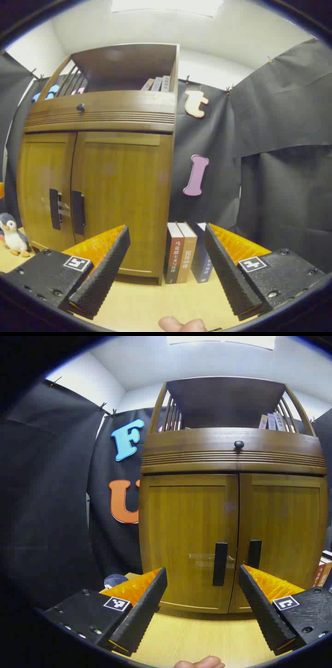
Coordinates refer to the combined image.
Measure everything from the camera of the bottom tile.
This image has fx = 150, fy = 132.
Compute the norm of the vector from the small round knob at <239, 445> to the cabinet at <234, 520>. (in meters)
0.206 meters
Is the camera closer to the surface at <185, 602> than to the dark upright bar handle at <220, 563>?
no
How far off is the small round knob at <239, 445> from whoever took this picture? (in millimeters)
292 millimeters
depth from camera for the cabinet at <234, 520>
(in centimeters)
31.5 centimeters
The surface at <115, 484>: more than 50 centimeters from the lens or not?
yes
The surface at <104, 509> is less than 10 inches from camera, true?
no
